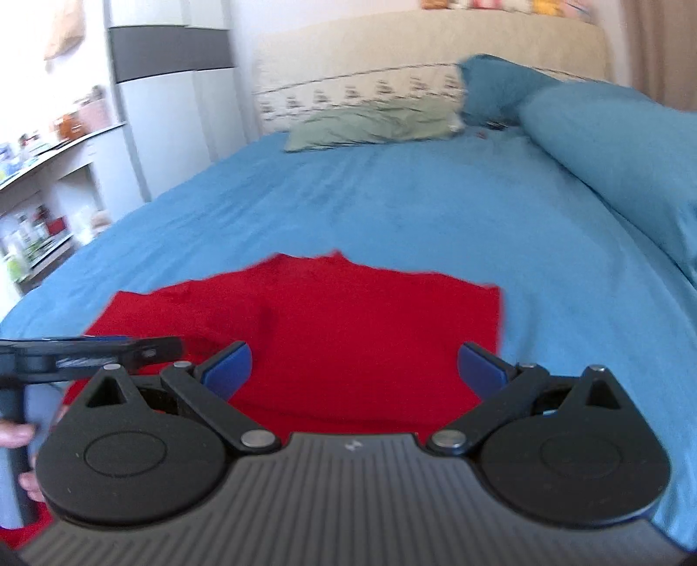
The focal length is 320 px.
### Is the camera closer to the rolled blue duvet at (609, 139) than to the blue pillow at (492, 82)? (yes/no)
Yes

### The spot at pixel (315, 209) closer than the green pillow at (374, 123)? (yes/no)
Yes

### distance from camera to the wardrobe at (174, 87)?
105.1 cm

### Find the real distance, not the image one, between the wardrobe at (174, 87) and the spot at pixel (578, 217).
147.6 cm

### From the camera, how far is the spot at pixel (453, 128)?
99.0 cm

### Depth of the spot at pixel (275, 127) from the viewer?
150.6 cm

